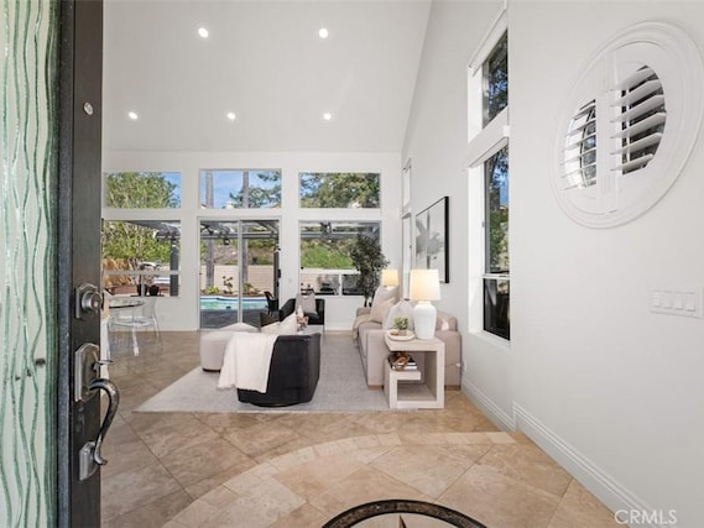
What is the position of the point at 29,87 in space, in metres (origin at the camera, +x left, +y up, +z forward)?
(0.56, 0.30, 0.61)

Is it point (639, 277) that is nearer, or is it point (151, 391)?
point (639, 277)

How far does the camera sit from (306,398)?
132 inches

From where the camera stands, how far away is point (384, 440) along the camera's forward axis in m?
2.12

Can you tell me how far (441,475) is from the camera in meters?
1.75

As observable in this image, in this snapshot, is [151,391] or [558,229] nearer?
[558,229]

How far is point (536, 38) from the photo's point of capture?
2.32m

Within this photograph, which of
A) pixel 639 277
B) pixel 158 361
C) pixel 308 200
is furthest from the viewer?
pixel 308 200

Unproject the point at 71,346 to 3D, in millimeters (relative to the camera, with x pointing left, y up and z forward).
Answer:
(531, -157, 674)

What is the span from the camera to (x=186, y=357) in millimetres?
5050

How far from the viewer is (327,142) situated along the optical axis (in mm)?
7031

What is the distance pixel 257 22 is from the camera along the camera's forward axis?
5.20 meters

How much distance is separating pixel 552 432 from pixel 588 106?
5.91ft

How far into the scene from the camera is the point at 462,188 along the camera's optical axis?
12.3ft

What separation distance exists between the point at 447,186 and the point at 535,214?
1.98 meters

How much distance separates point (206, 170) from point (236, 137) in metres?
0.94

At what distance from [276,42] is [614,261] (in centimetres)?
554

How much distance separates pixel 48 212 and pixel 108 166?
7.97 meters

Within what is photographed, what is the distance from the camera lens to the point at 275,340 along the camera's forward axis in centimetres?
323

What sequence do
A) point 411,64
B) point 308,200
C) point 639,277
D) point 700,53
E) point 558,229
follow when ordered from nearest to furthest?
point 700,53 → point 639,277 → point 558,229 → point 411,64 → point 308,200

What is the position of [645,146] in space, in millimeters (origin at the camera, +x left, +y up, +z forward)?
(-1242, 498, 1533)

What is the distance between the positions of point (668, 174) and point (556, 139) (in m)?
0.79

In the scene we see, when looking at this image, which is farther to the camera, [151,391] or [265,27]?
[265,27]
